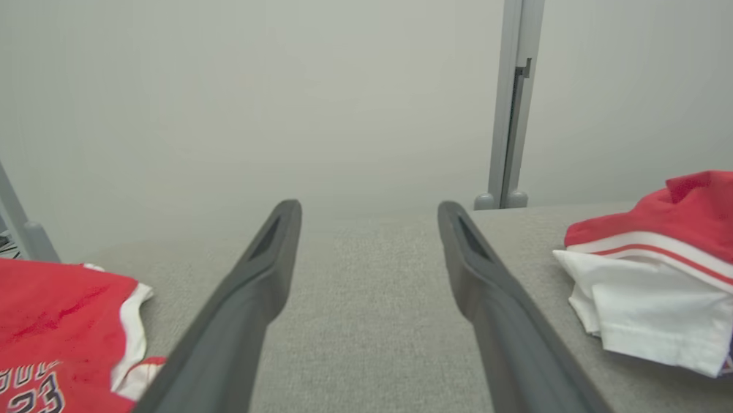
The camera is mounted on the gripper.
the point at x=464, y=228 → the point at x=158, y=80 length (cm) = 70
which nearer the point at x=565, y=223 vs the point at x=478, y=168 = point at x=565, y=223
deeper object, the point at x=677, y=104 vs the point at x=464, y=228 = point at x=677, y=104
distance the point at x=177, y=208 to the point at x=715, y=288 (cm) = 81
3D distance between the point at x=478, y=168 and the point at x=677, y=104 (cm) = 40
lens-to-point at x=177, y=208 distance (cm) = 75
